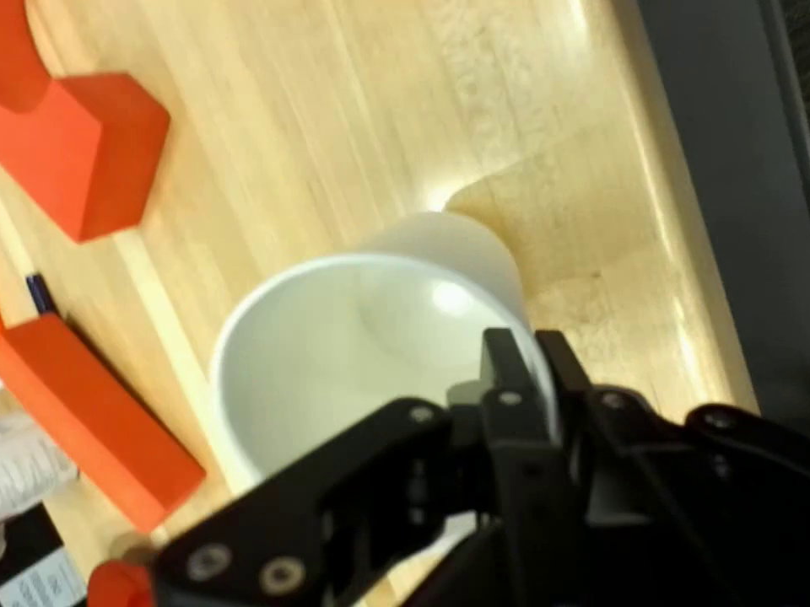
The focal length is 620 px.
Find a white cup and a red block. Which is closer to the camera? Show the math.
White cup: pixel (352, 335), depth ≈ 20.7 cm
Red block: pixel (123, 449), depth ≈ 36.3 cm
Comparison: 20.7 < 36.3
Closer: white cup
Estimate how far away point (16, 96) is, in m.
0.299
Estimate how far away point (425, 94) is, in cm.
21.1
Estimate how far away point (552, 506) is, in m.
0.088
